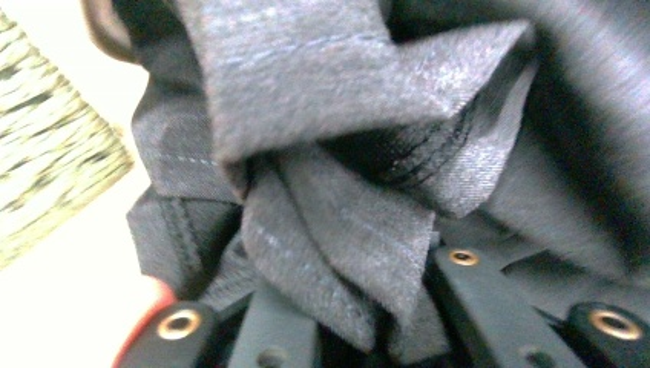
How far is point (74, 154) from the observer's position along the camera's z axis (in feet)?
0.336

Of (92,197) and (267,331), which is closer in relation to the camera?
(267,331)

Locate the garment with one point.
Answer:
(345,138)

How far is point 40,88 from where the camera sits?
85mm

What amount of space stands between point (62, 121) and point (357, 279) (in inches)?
3.70

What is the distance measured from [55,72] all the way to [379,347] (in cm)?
10.4

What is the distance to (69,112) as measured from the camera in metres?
0.094

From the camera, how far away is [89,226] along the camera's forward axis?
11.6cm

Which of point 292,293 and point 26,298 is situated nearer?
point 292,293

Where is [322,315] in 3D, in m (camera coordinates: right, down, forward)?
(0.000, 0.024, 0.061)

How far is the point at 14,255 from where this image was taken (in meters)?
0.106

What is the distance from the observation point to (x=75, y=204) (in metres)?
0.113

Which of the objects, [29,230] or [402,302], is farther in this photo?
[29,230]

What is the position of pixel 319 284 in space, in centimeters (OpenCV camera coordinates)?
(-0.1, 1.9, 6.3)

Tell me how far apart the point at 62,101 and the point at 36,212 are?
3.8 cm

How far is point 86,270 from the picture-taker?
0.362ft

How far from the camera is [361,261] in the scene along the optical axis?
63 millimetres
